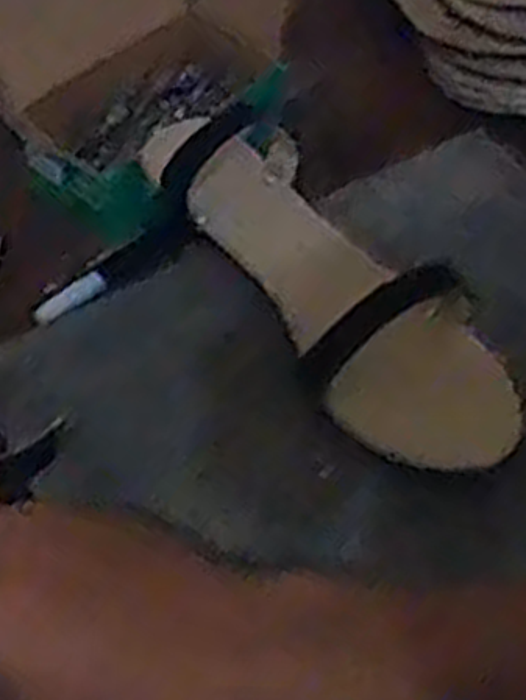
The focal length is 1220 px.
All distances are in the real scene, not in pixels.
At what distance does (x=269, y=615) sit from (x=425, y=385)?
6.68 inches

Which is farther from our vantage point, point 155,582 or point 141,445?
point 141,445

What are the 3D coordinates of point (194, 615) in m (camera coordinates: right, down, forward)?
(-0.021, 0.079, 0.366)

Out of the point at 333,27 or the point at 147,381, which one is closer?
the point at 147,381

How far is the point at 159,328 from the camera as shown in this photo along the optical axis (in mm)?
559

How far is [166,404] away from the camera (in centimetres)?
53.7

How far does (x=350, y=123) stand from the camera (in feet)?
2.264

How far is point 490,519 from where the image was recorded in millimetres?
493

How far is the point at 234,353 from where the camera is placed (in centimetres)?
53.8

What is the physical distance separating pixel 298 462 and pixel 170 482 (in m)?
0.055

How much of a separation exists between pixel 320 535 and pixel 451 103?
0.294 m

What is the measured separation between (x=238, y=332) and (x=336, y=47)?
0.222m

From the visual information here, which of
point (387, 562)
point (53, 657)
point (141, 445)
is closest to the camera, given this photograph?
point (53, 657)

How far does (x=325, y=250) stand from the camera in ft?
1.844

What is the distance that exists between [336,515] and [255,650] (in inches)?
5.26

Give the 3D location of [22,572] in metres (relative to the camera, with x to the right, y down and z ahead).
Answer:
(-0.071, 0.066, 0.361)

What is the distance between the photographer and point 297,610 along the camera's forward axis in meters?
0.375

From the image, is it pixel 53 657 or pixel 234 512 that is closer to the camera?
pixel 53 657

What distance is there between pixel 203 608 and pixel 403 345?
19.2cm

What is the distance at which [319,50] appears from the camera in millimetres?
686

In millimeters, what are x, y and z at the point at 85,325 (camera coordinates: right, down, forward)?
(-84, -12, 574)

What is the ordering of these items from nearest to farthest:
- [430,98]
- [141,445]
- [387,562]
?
[387,562], [141,445], [430,98]

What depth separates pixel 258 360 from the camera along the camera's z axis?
1.748 feet
